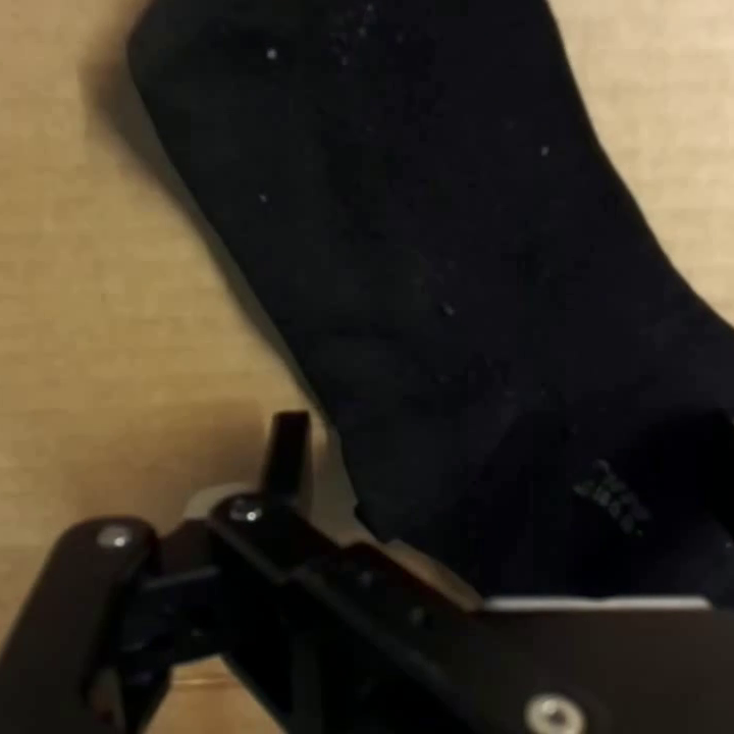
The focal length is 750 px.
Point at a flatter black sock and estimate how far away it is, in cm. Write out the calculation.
Pixel: (508, 343)
Edge pixels: (310, 384), (637, 208)
Size in pixels = √((637 - 310)² + (384 - 208)²) = 371 px
True size ≈ 7.9 cm
Depth = focal length · true size / size in pixels = 750 · 7.9 / 371 = 16.0 cm
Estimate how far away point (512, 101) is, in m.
0.148
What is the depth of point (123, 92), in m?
0.150
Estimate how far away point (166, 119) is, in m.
0.142
